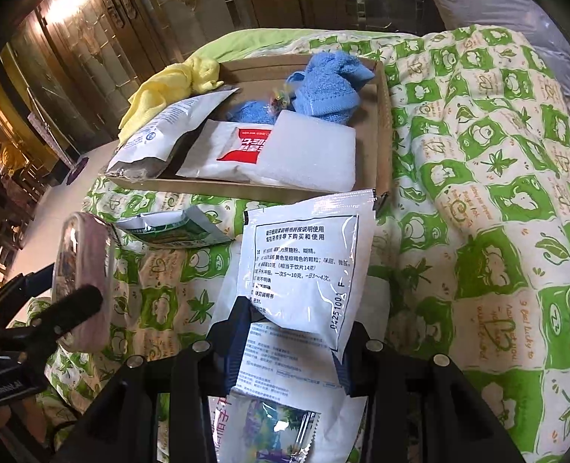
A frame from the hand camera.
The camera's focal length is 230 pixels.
**Question:** Which one is less deep in the scene, the surface at (437, 355) or the quilt seen at (477, 176)?
**Answer:** surface at (437, 355)

**Question:** For this photo, is the surface at (146, 209) or the cardboard tray seen at (384, 101) closer to the camera?
**Answer:** cardboard tray seen at (384, 101)

**Question:** Report the depth value at the surface at (182, 167). (in centimetres) Just the number.
**Answer:** 20.3

**Question:** i need the depth for the surface at (338, 170)
(in centimetres) Just the number.
**Answer:** 15.7

**Question:** How far apart are the quilt seen at (477, 176) and the cardboard tray seen at (384, 101) in real space, point to point? (in centimetres) Just the number.
**Answer:** 11.1

